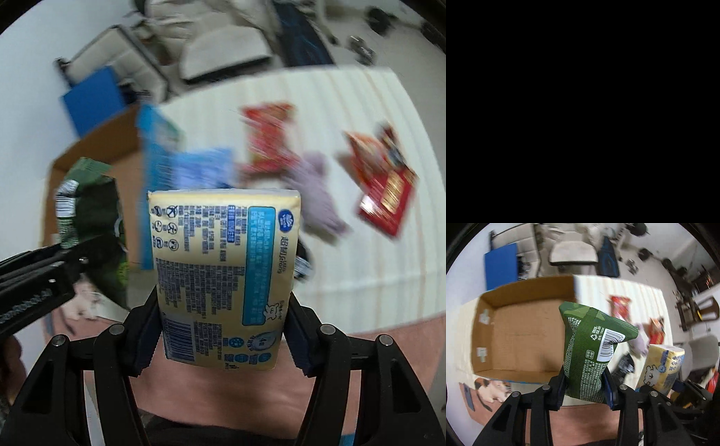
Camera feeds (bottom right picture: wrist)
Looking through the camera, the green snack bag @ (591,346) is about 79 mm away.
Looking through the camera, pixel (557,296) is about 286 mm away.
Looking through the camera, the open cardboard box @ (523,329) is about 282 mm away.
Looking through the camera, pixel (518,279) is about 584 mm away.
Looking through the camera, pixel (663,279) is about 1272 mm away.
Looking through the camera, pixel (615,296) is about 326 mm away.
